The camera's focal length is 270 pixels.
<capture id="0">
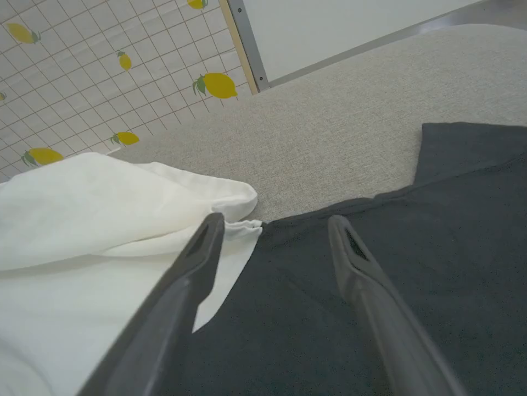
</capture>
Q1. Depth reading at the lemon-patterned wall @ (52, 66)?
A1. 0.675 meters

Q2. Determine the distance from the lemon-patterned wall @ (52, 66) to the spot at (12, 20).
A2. 0.118 meters

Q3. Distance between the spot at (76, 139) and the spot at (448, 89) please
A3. 0.948 meters

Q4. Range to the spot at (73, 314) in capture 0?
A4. 0.179 meters

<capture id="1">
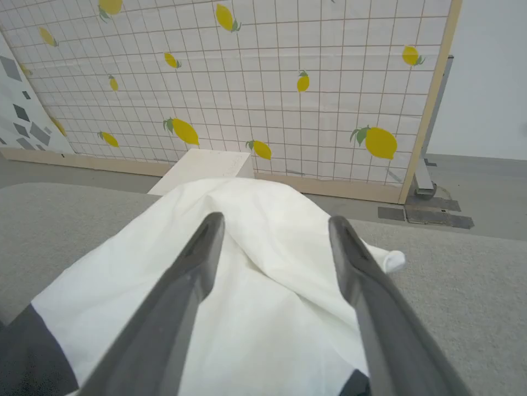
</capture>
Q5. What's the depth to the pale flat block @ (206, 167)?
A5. 0.813 meters

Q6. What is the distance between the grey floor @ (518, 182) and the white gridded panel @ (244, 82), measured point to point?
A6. 0.855 meters

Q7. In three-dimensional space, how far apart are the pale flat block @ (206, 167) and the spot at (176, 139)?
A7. 0.181 meters

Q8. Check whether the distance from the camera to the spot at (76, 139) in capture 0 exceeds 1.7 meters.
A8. no

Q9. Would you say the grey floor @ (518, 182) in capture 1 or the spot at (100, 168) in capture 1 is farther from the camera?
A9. the spot at (100, 168) in capture 1

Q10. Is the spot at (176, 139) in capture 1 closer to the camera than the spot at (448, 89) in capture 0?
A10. no

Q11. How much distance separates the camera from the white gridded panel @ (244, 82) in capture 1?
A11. 0.704 meters

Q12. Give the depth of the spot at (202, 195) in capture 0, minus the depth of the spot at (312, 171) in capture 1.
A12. -0.612 meters

